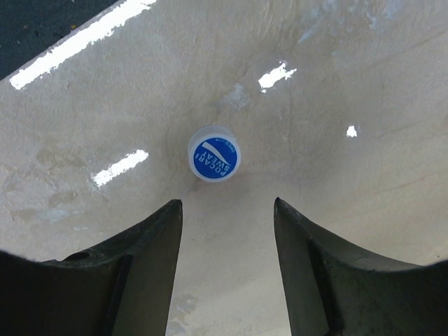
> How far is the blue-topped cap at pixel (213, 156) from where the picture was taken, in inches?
6.0 in
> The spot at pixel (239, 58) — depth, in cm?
14.9 cm
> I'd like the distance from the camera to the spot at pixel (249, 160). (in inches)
6.8 in
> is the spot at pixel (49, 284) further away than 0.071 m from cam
no
